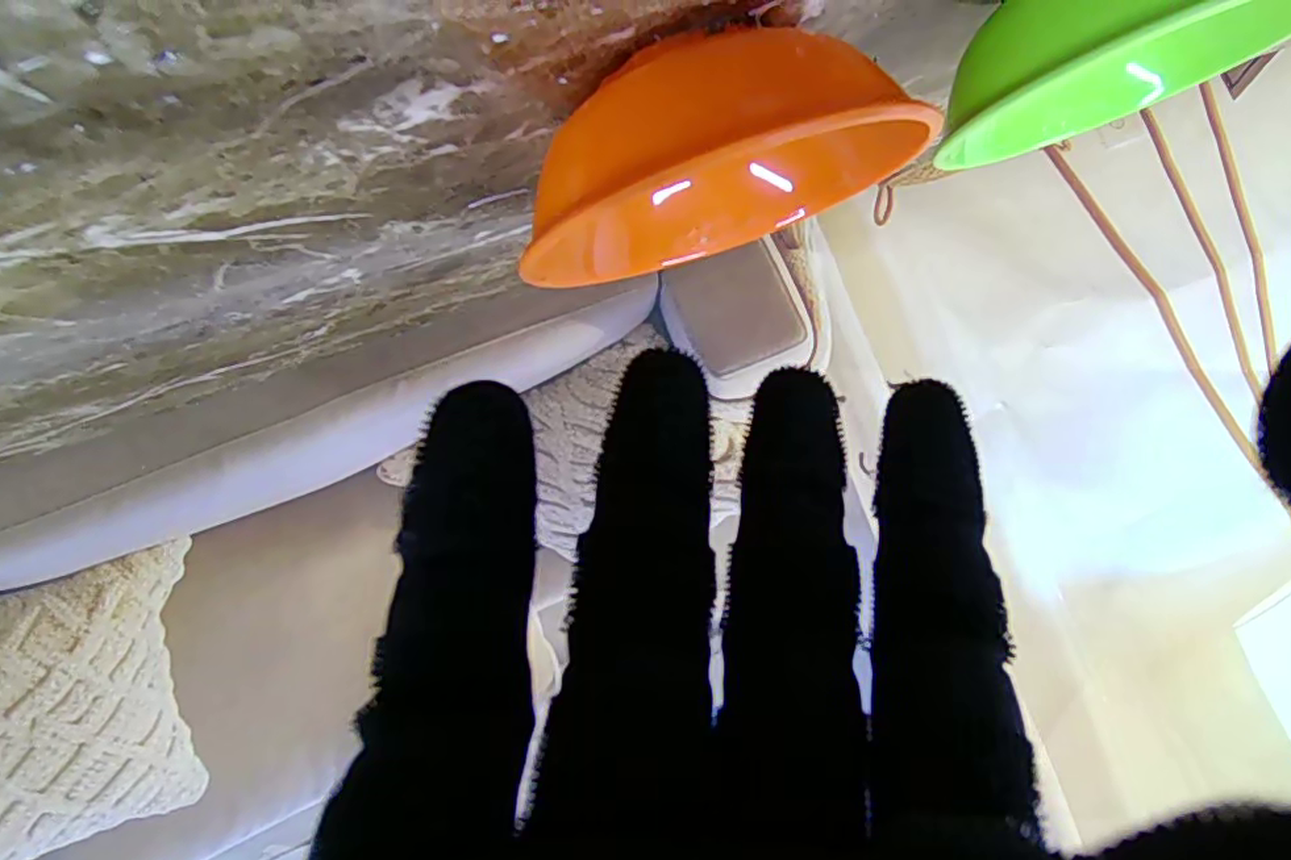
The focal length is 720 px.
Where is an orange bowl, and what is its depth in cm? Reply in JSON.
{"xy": [750, 122], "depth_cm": 18.2}
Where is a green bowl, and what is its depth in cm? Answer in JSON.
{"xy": [1066, 63], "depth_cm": 22.0}
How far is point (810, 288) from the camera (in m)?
0.568
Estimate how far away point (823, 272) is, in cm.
57.5
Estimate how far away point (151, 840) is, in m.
0.451
